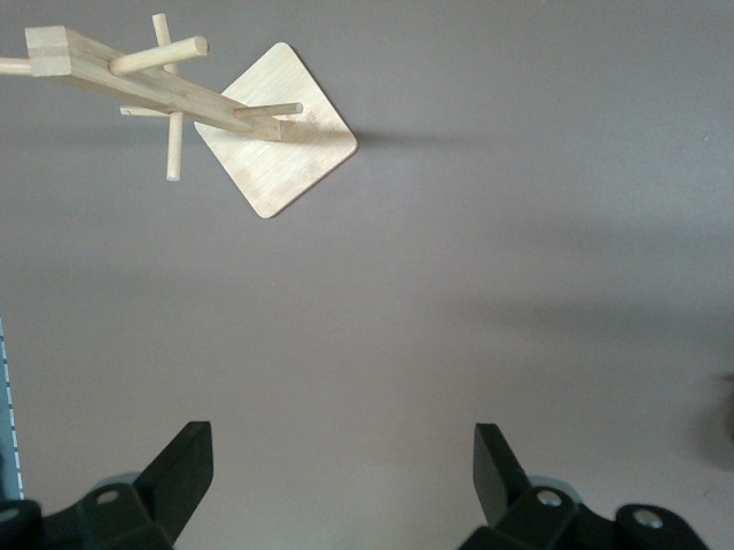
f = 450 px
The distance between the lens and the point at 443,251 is 56cm.
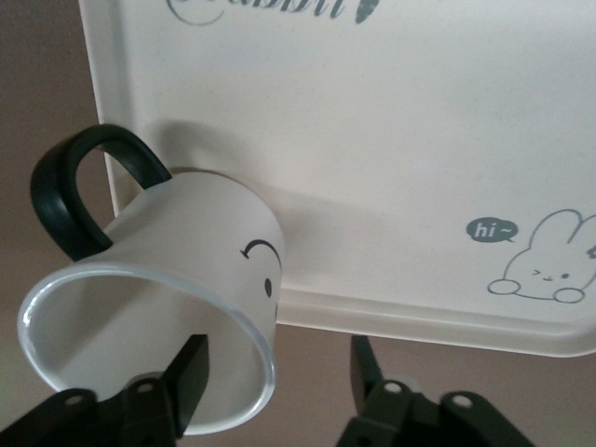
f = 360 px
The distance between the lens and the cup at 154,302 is 19cm.
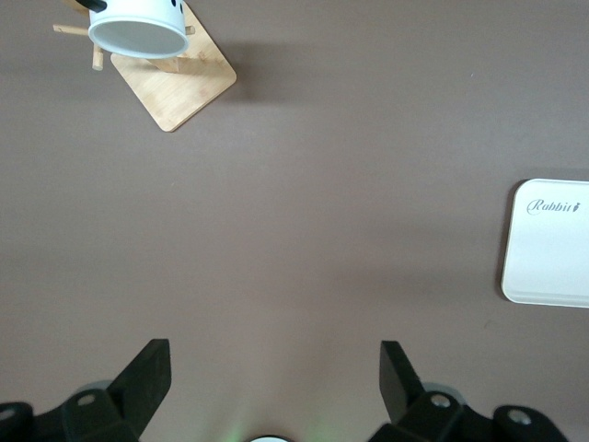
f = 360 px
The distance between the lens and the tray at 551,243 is 62cm.
